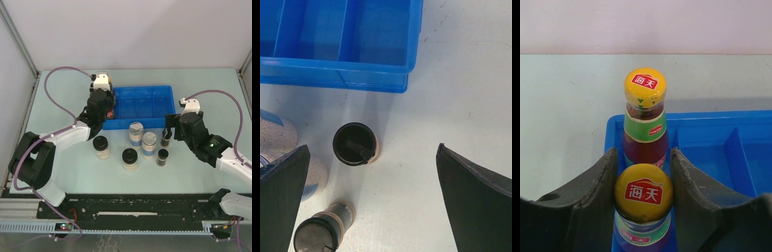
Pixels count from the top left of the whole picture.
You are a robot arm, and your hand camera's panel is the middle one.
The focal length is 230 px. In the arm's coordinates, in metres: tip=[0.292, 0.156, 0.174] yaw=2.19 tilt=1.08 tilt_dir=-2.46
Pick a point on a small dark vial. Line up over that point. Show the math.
Small dark vial: pixel (355, 143)
Spot straight below the gripper: (386, 159)
Gap right in the picture: about -0.023 m
Gap up in the picture: about 0.011 m
Picture right, in the arm's axes = (cos(yaw), sin(yaw)) = (cos(2.19), sin(2.19)) = (-0.580, 0.814)
Picture up, in the arm's axes = (-sin(yaw), cos(yaw)) = (-0.814, -0.580)
Move = gap right * picture right + gap up * picture up = -0.023 * (-0.580, 0.814) + 0.011 * (-0.814, -0.580) = (0.004, -0.025) m
Target = tip + move = (0.292, 0.156) + (0.004, -0.025) = (0.296, 0.131) m
Length of the move = sqrt(0.004^2 + (-0.025)^2) = 0.025 m
Already lined up (within 0.02 m)? 0.025 >= 0.02, so no
